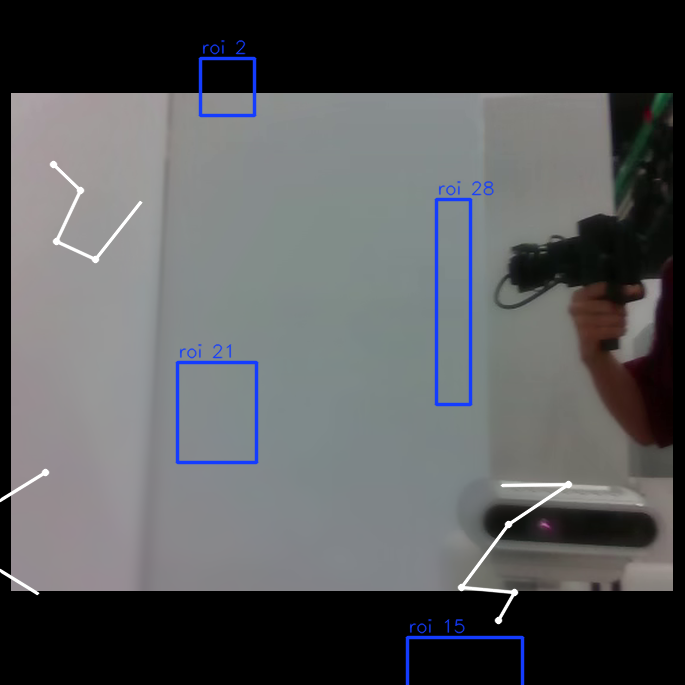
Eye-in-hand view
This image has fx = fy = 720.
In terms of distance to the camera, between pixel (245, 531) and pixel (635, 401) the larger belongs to pixel (635, 401).
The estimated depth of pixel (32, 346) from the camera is 62.0 centimetres.
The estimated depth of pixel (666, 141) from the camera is 124.8 centimetres.
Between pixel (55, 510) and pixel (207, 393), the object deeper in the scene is pixel (207, 393).
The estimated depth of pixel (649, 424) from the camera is 110.7 centimetres.
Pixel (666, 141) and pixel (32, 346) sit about 108.7 centimetres from each other.
